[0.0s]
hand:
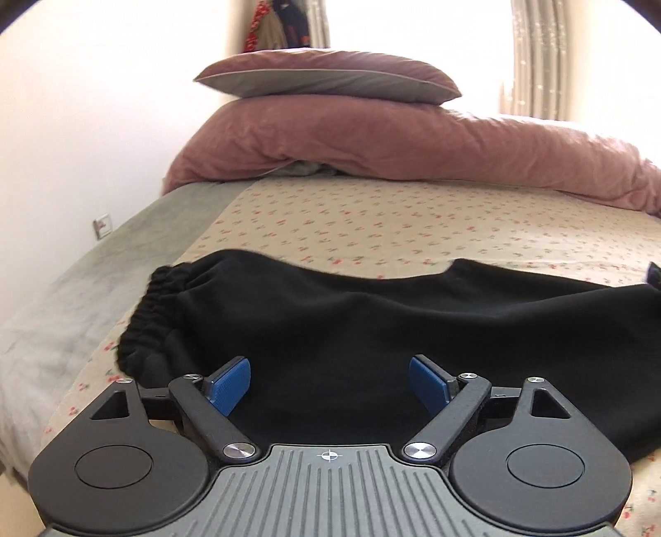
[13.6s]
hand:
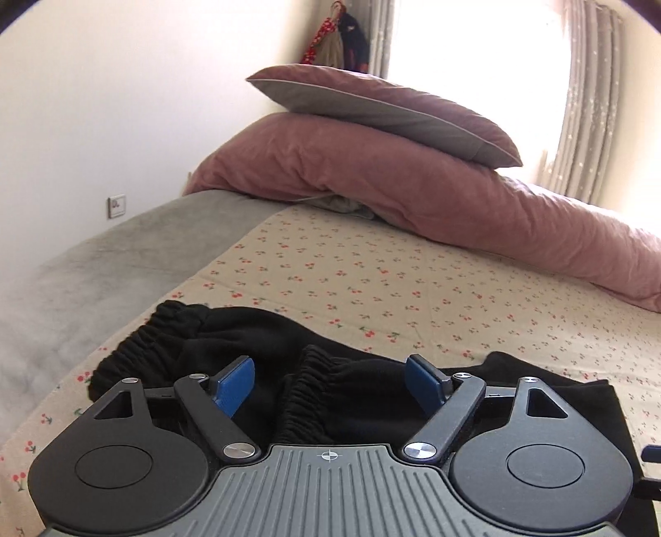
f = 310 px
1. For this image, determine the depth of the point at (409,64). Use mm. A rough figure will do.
1950
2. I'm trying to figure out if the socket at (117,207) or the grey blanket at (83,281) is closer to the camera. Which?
grey blanket
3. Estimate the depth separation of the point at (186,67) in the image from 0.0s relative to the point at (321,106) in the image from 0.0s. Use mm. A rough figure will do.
674
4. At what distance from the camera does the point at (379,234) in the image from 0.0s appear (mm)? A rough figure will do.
444
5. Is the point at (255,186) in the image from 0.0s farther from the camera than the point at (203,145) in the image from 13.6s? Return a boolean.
false
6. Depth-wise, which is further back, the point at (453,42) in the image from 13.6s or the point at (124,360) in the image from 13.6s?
point at (453,42) in the image from 13.6s
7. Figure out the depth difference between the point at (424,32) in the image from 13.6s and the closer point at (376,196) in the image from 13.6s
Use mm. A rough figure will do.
1174
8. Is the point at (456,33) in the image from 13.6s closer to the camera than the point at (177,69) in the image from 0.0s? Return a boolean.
false
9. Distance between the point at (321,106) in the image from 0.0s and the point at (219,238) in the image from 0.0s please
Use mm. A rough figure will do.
396
